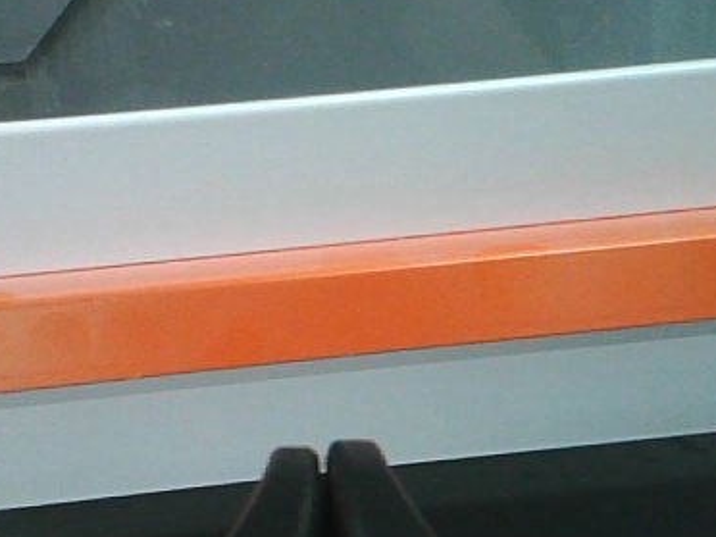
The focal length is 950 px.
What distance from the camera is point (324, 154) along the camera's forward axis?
230 millimetres

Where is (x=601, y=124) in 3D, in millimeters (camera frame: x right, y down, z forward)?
(59, -35, 235)

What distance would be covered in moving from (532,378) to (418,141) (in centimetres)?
7.0

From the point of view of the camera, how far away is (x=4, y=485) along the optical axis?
0.835ft

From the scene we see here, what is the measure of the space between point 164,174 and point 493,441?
11.2 cm

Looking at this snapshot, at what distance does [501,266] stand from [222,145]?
72 mm

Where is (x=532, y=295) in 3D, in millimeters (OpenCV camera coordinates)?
(40, 6, 222)

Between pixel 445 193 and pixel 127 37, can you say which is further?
pixel 127 37

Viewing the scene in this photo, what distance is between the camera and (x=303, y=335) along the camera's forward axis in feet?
0.722

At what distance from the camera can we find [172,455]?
0.837 ft

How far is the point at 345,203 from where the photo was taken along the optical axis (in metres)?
0.234

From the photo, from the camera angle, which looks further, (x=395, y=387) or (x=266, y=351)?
(x=395, y=387)

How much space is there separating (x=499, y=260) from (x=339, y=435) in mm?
70

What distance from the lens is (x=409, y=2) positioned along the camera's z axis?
92.8 cm

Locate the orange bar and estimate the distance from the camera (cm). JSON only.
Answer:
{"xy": [345, 301], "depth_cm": 21.9}

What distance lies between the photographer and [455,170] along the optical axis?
0.235m

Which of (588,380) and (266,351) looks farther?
(588,380)

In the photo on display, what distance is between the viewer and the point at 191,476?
25.7 centimetres
